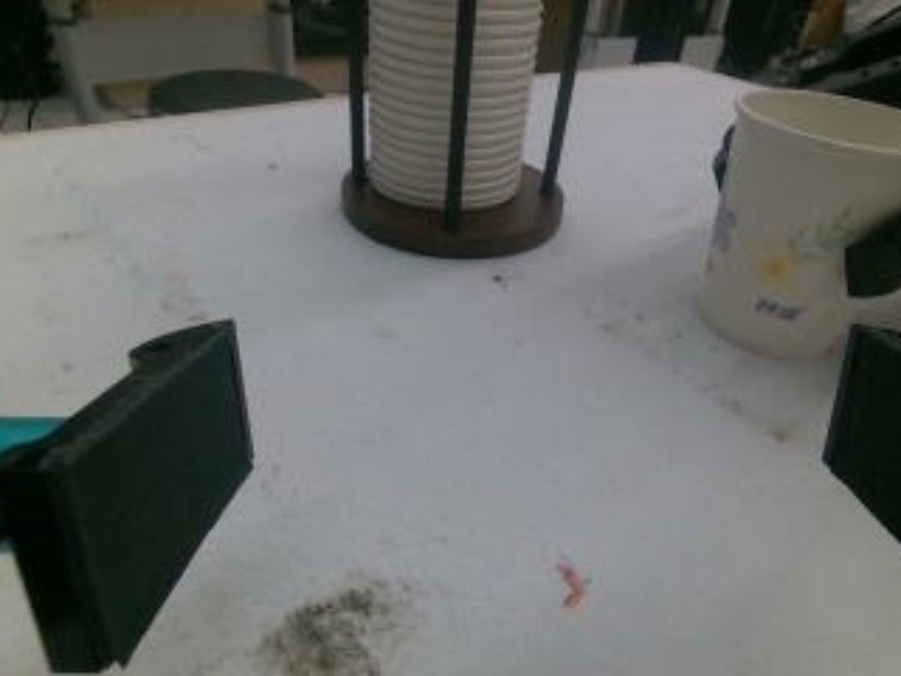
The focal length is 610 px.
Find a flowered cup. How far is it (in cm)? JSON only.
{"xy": [803, 229], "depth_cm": 19.7}
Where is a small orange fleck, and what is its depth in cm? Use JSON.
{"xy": [575, 584], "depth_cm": 14.3}
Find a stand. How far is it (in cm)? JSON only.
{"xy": [457, 229], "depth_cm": 26.0}
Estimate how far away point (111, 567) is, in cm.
6.1
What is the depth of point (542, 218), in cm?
28.1
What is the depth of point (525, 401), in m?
0.194
